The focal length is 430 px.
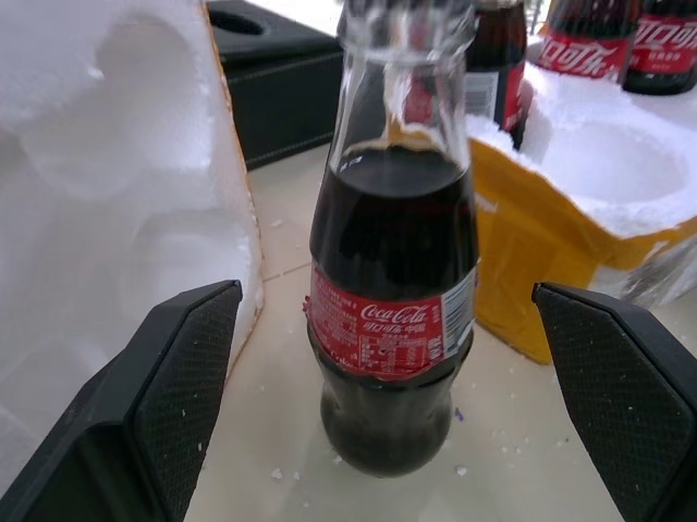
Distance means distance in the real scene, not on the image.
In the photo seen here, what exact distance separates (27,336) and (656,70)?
1.179 ft

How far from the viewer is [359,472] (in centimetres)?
18.1

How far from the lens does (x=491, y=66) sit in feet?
0.66

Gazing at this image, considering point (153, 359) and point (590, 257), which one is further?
point (590, 257)

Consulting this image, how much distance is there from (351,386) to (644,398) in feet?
0.29

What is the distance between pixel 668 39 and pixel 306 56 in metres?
0.24

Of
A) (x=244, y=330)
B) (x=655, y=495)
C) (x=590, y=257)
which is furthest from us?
(x=244, y=330)

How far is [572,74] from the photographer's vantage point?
243 millimetres

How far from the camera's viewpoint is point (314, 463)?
184 millimetres

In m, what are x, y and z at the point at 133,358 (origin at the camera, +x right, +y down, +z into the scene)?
(-0.032, 0.015, 0.065)

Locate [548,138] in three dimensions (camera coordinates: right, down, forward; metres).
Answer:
(0.098, -0.061, 0.210)

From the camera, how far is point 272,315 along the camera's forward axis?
9.64 inches

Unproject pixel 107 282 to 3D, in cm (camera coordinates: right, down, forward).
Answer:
(-8.1, 0.7, 14.4)

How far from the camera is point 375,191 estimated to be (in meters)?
0.11

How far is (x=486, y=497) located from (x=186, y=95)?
0.20 meters

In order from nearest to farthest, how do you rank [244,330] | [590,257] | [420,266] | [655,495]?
[655,495]
[420,266]
[590,257]
[244,330]

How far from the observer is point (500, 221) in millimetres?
181

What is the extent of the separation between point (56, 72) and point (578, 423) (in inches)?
5.94

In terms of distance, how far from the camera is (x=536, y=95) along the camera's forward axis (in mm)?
229

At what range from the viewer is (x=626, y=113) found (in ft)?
0.69

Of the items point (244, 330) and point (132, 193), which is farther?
point (244, 330)

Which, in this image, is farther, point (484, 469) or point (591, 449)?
point (484, 469)

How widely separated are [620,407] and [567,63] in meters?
0.23
